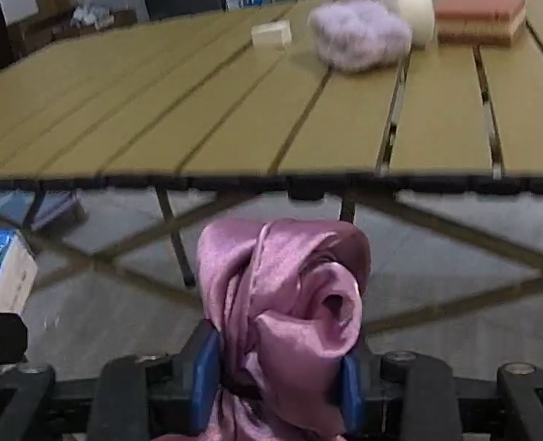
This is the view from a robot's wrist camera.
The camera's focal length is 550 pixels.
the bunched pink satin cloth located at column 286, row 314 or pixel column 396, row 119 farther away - Pixel column 396, row 119
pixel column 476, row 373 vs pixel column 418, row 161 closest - Pixel column 418, row 161
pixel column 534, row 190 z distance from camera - 9.7 inches
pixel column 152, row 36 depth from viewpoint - 29.9 inches
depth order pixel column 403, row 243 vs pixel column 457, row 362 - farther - Pixel column 403, row 243
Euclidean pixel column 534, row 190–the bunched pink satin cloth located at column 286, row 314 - 7.0 inches
